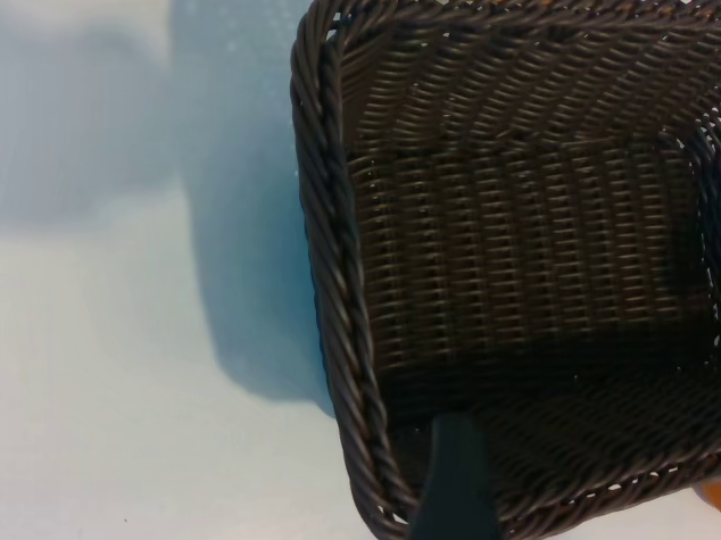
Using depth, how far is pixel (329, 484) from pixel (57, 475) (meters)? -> 0.091
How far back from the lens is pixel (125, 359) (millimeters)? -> 193
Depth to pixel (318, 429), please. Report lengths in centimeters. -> 22.0
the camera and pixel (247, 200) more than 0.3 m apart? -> No
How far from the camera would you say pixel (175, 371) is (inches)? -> 7.8
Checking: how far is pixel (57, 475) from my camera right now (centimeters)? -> 18.6
